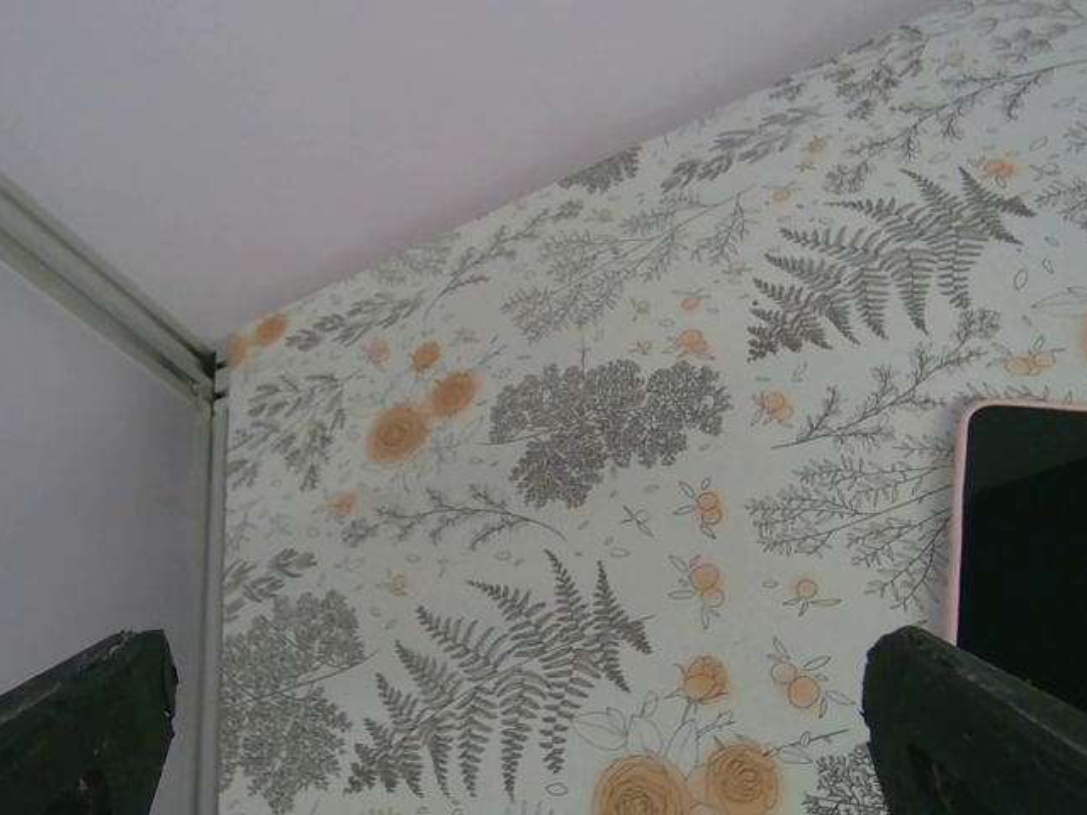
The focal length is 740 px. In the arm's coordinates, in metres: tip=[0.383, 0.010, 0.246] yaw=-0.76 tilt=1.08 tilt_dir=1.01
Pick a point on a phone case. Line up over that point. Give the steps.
Phone case: at (996, 403)
Going straight down, the gripper lands: below the image
Gap right in the image ≈ 0.137 m
Gap up in the image ≈ 0.154 m
Image right, in the arm's axes = (cos(yaw), sin(yaw)) = (cos(-0.76), sin(-0.76)) = (0.725, -0.689)
Image up, in the arm's axes = (-sin(yaw), cos(yaw)) = (0.689, 0.725)
Move = gap right × image right + gap up × image up = 0.137 × (0.725, -0.689) + 0.154 × (0.689, 0.725) = (0.205, 0.017) m
Target = tip + move = (0.383, 0.010) + (0.205, 0.017) = (0.588, 0.027) m
Length of the move = √(0.205² + 0.017²) = 0.206 m
Lined up to begin with (within 0.02 m)? 0.206 ≥ 0.02, so no
